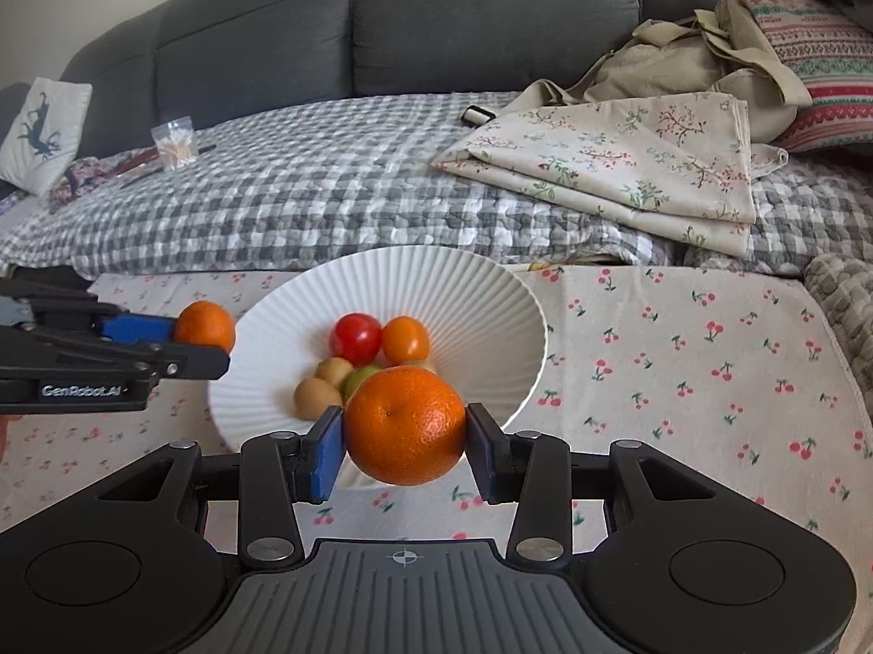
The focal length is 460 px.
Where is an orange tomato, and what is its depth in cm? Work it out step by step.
Position in the image: (406, 339)
Opposite edges: (381, 342), (430, 339)
Size in pixels = sqrt((430 - 381)^2 + (342 - 339)^2) = 49 px
True size ≈ 3.1 cm
Distance = focal length * true size / size in pixels = 460 * 3.1 / 49 = 29.1 cm
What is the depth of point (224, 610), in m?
0.04
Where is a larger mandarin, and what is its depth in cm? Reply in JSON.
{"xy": [406, 424], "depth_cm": 12.1}
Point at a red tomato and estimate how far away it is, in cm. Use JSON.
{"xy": [357, 338], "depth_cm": 29.6}
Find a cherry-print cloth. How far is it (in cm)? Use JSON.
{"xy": [683, 372], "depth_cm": 24.9}
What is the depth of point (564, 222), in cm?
36.2
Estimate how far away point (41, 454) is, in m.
0.29
